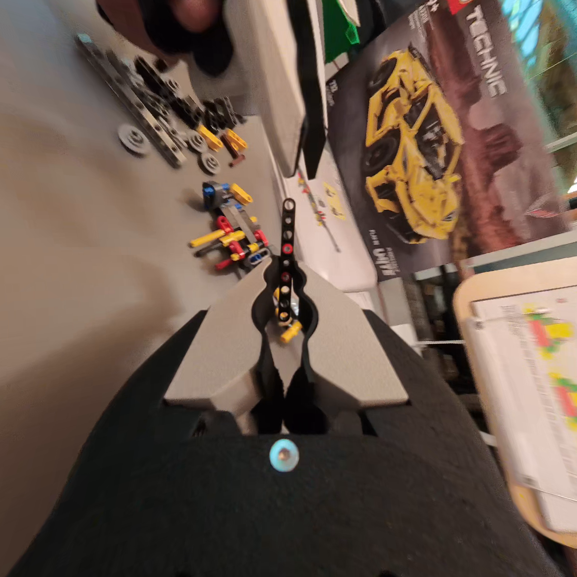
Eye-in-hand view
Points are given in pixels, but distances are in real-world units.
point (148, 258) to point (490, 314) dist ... 43.6 centimeters
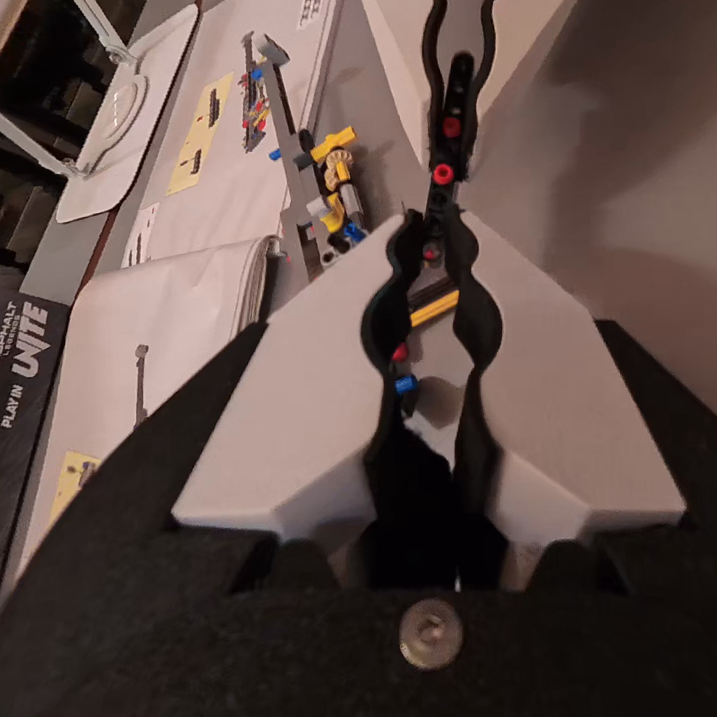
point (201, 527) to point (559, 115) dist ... 18.4 centimeters
